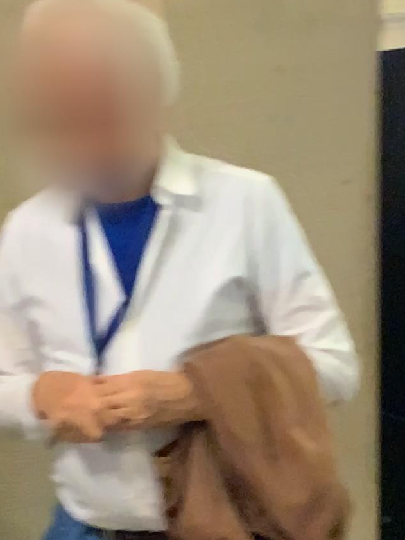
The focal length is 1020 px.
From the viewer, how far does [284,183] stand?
2207 mm

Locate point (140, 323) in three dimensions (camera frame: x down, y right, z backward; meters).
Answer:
(0.08, -0.09, -1.50)

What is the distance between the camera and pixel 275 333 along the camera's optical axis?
4.96 feet

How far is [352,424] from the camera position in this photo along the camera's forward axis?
2.31 meters

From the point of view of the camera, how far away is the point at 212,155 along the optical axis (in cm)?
210

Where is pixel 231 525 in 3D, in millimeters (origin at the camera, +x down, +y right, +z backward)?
(347, 39, -1366)

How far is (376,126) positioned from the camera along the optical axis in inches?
97.8

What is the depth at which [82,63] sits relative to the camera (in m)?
1.44

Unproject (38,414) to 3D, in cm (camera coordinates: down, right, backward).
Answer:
(21, -23, -146)

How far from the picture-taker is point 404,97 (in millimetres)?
3033

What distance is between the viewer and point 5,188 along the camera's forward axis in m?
1.99

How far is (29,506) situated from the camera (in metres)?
2.07
